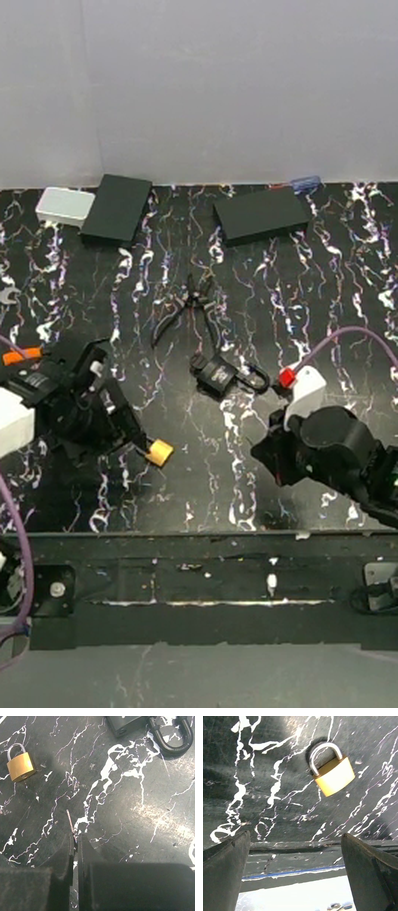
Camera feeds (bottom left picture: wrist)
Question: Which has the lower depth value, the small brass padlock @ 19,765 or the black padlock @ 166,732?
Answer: The black padlock, it seems.

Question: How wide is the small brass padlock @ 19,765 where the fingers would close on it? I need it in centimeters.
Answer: Around 3.6 cm, I'd say.

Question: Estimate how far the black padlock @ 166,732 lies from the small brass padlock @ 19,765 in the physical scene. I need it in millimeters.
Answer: Best guess: 196 mm.

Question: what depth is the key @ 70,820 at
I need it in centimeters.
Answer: Somewhere near 23.0 cm.

